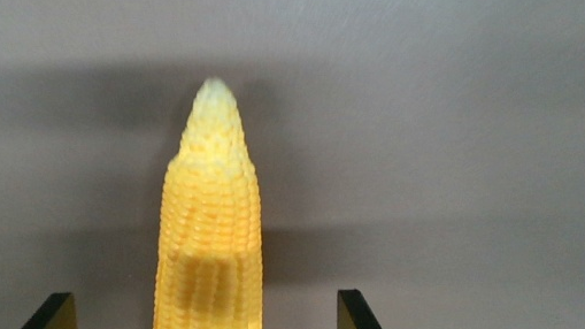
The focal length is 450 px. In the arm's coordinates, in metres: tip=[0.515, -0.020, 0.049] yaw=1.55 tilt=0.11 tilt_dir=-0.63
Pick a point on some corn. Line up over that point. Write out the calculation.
Corn: pixel (208, 239)
Where the gripper would land: (207, 298)
Offset right in the image: about 0.001 m
Offset up in the image: about 0.023 m
Image right, in the arm's axes = (cos(yaw), sin(yaw)) = (cos(1.55), sin(1.55)) = (0.021, 1.000)
Image up, in the arm's axes = (-sin(yaw), cos(yaw)) = (-1.000, 0.021)
Move = offset right * image right + offset up * image up = 0.001 * (0.021, 1.000) + 0.023 * (-1.000, 0.021) = (-0.023, 0.001) m
New position = tip + move = (0.515, -0.020) + (-0.023, 0.001) = (0.492, -0.019) m
Distance to move = sqrt((-0.023)^2 + 0.001^2) = 0.023 m
Lined up before the move (within 0.02 m)? 0.023 >= 0.02, so no
